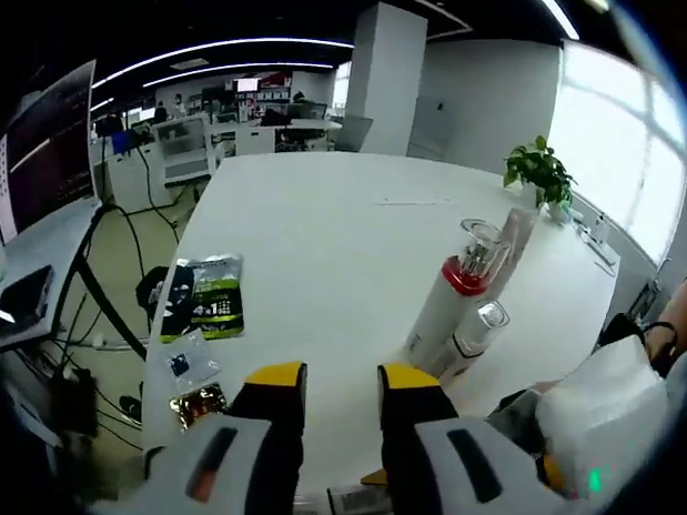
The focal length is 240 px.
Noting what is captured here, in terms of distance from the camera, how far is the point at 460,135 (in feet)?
8.602

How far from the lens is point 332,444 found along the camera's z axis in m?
0.162

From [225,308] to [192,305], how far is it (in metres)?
0.051

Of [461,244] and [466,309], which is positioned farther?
[461,244]

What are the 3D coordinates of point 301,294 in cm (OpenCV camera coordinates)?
(-5.7, 5.0, 30.9)

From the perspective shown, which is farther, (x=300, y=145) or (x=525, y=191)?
(x=300, y=145)

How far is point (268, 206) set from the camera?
510 mm

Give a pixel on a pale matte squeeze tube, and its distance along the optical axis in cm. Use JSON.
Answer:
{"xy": [514, 236], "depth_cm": 16.0}

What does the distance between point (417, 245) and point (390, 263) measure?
92 millimetres

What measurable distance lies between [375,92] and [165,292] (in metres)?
2.993

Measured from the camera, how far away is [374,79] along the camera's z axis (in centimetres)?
222.0

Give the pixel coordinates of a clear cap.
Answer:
[470,334]

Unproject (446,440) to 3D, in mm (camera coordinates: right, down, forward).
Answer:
(29, 52, 46)

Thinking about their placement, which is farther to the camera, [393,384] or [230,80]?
[230,80]

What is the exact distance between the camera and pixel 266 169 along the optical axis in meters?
0.747

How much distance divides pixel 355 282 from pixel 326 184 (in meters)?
0.409

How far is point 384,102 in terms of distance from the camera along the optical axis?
8.012 ft

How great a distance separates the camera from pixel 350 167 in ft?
2.773

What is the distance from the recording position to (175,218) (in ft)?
6.051
